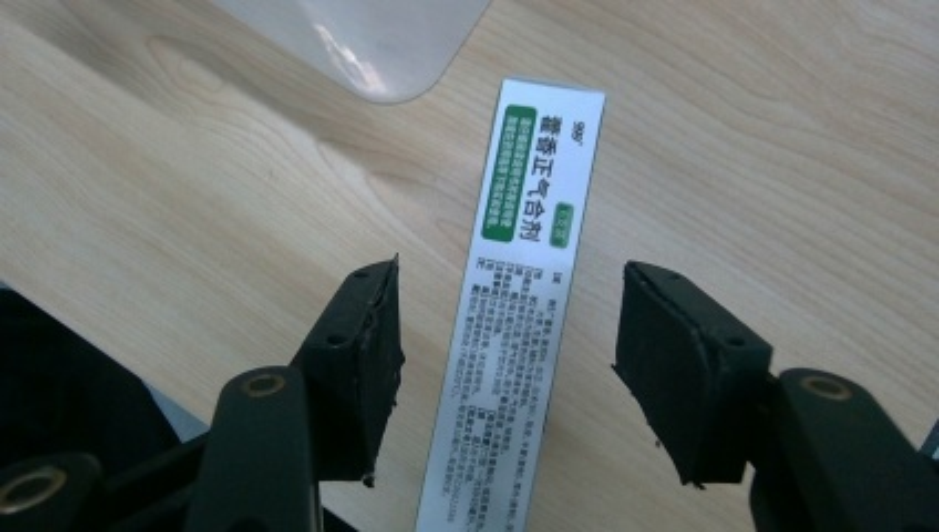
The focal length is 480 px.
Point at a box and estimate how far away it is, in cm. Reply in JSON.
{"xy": [532, 300], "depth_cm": 12.3}
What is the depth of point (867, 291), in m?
0.212
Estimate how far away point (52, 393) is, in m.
0.281
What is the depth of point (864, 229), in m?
0.213
